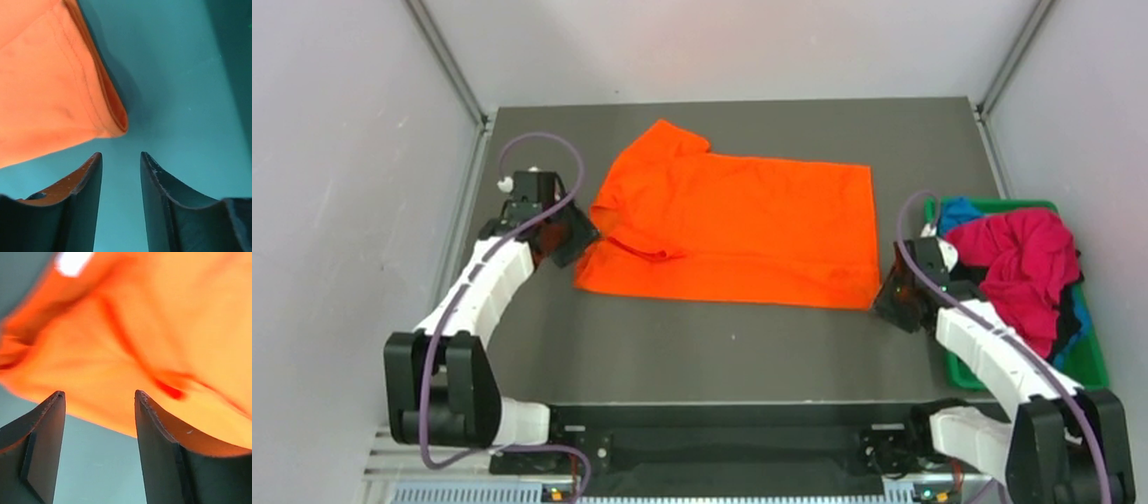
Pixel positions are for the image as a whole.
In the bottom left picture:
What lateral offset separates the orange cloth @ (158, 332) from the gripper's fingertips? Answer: It's 0.063m right.
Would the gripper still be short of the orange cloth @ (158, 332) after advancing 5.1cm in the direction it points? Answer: Yes.
